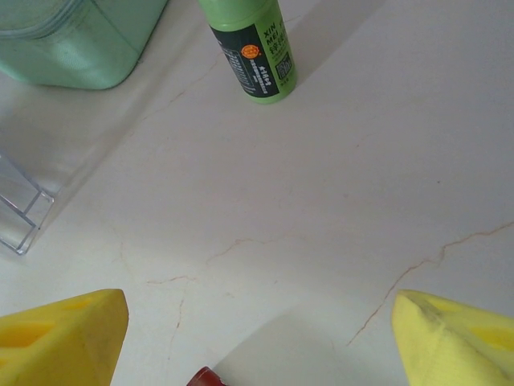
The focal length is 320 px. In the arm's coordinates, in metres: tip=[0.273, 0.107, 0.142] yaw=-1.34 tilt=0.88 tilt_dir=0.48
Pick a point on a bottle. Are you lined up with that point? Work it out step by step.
Bottle: pixel (250, 49)
Where the gripper would land if it went straight down: (313, 313)
Offset right in the picture ~ -0.025 m
Offset up in the picture ~ 0.171 m
Picture right, in the arm's axes = (cos(yaw), sin(yaw)) = (cos(-1.34), sin(-1.34)) = (0.229, -0.973)
Picture up, in the arm's axes = (-sin(yaw), cos(yaw)) = (0.973, 0.229)
Move = offset right * picture right + offset up * picture up = -0.025 * (0.229, -0.973) + 0.171 * (0.973, 0.229) = (0.161, 0.063) m
New position = tip + move = (0.273, 0.107) + (0.161, 0.063) = (0.434, 0.170) m
Length of the move = sqrt(0.161**2 + 0.063**2) = 0.173 m
Lined up (within 0.02 m)? 0.173 >= 0.02, so no
